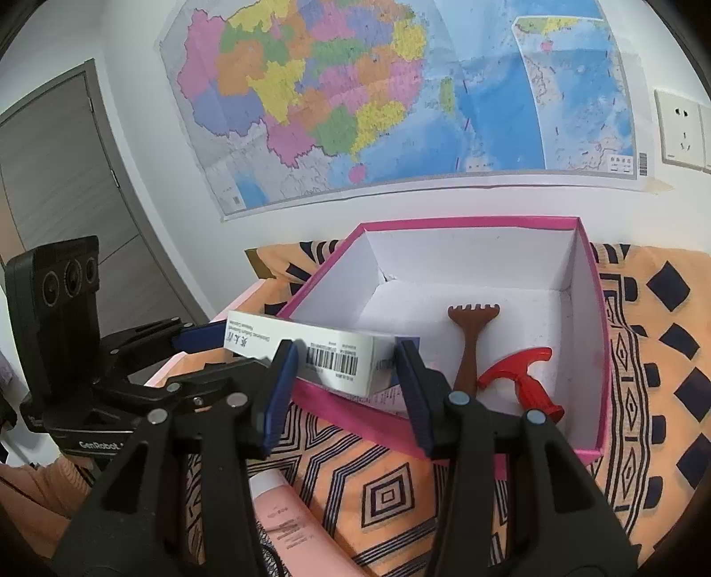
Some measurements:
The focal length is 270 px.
- nearer the camera, the spot at pixel column 283, row 73 or the spot at pixel column 528, row 477: the spot at pixel column 528, row 477
- farther of the spot at pixel column 360, row 509 and the spot at pixel column 146, row 267: the spot at pixel column 146, row 267
- depth at the spot at pixel column 205, row 215: 80.9 cm
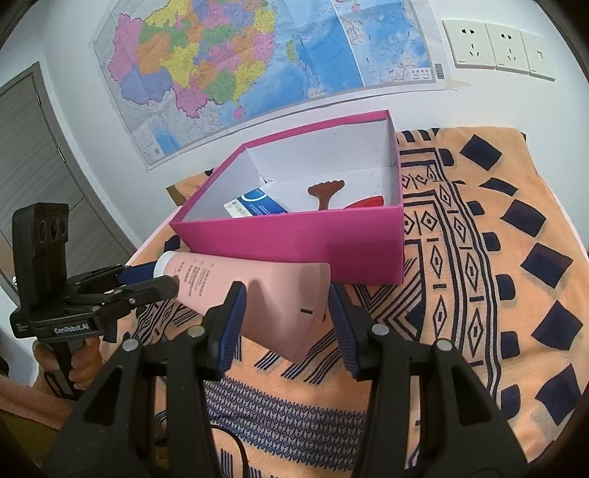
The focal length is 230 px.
- nearer the camera, the spot at pixel column 272, row 277 or the spot at pixel column 307, row 132: the spot at pixel column 272, row 277
- farther of the spot at pixel column 117, row 111 and the spot at pixel column 251, row 331: the spot at pixel column 117, row 111
- depth at the spot at pixel column 211, row 289: 14.7 cm
